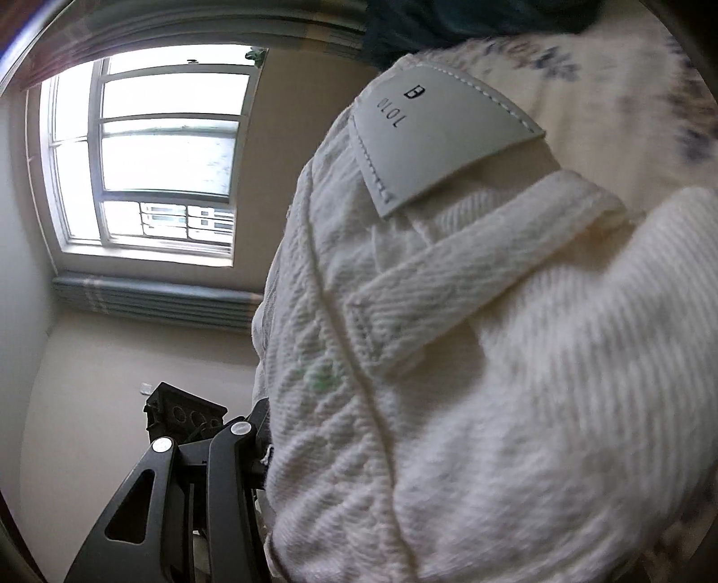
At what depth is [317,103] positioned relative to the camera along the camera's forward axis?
0.982m

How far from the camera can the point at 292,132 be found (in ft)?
3.576

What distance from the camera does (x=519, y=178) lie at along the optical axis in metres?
0.056

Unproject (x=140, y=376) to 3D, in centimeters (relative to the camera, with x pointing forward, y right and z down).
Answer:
(151.6, -170.0, 52.2)

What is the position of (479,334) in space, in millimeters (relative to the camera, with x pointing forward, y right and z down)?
(57, 27, 6)

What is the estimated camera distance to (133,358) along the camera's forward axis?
1.562 metres

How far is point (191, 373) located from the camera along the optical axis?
1.734 meters

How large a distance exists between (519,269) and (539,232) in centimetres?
1.0

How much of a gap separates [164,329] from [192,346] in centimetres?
32.0

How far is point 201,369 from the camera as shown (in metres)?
1.785

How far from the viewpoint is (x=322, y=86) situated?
0.916 m

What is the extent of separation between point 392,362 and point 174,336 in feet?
7.762

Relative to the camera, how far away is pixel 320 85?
0.912m

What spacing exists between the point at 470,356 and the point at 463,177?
46mm

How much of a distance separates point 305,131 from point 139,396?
2068 millimetres

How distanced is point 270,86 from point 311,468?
142.2cm

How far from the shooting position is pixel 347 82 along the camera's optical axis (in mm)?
905

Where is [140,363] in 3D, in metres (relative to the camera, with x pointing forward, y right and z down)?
(1.572, -1.741, 0.429)
